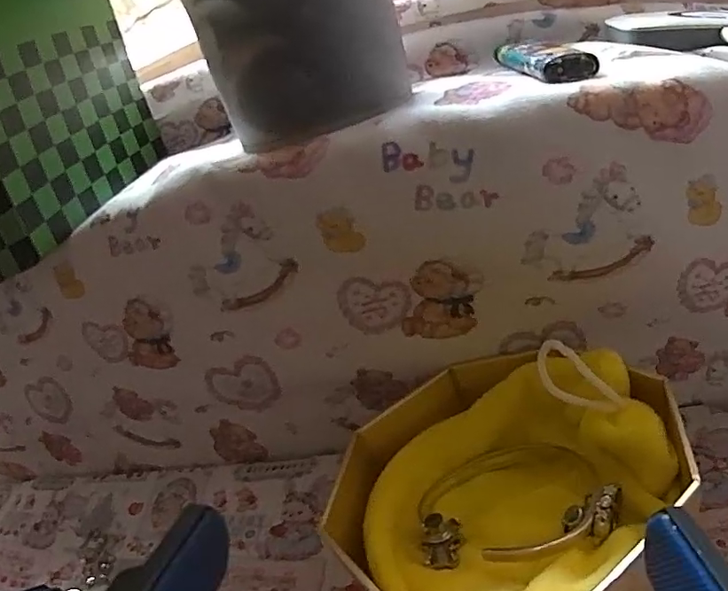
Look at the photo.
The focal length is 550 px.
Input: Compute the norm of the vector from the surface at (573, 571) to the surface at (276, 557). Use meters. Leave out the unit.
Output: 0.132
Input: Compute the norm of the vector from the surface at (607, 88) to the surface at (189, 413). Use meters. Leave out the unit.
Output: 0.234
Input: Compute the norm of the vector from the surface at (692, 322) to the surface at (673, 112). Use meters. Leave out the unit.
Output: 0.088
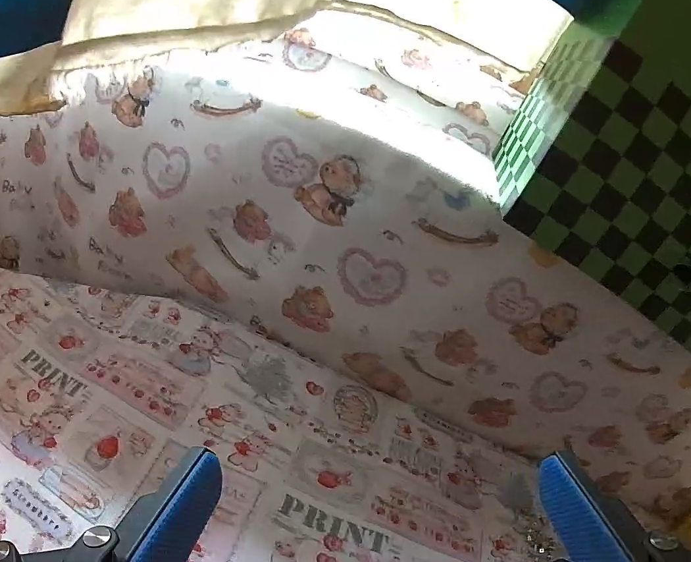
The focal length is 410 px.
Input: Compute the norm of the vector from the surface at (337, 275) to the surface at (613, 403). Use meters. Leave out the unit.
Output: 0.190
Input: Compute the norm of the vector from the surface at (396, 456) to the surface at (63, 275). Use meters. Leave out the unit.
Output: 0.291
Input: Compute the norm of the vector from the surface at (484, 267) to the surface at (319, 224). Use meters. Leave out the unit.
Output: 0.086
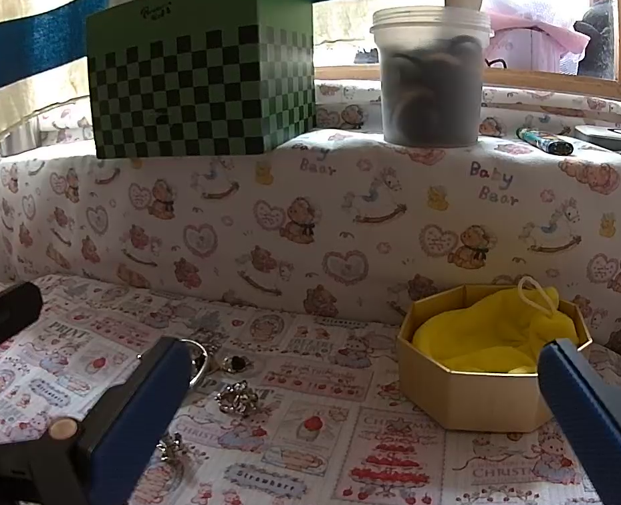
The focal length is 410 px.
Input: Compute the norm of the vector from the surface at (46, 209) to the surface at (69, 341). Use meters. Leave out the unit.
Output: 0.198
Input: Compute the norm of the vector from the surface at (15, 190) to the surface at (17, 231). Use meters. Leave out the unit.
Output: 0.055
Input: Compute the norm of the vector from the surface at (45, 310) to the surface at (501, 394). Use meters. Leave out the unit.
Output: 0.404
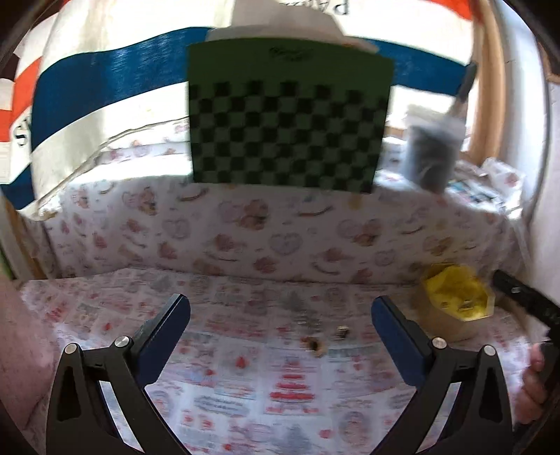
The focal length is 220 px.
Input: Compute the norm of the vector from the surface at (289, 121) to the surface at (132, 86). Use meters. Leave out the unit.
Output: 0.175
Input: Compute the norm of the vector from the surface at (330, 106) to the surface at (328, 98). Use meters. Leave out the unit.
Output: 0.007
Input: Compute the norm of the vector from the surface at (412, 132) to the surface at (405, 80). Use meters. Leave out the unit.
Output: 0.076
